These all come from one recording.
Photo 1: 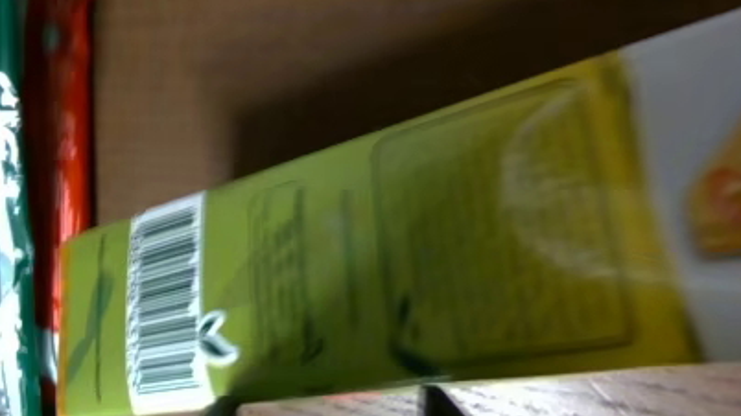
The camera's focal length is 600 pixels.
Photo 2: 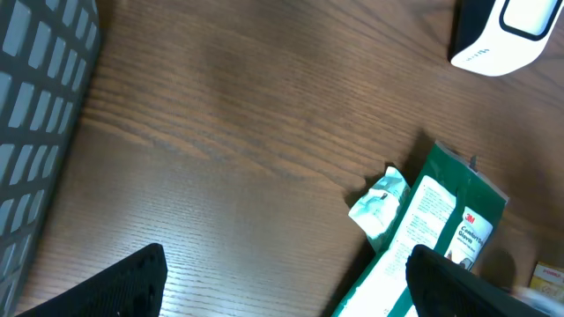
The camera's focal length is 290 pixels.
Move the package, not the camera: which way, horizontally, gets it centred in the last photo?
Left.

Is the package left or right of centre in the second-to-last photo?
Right.

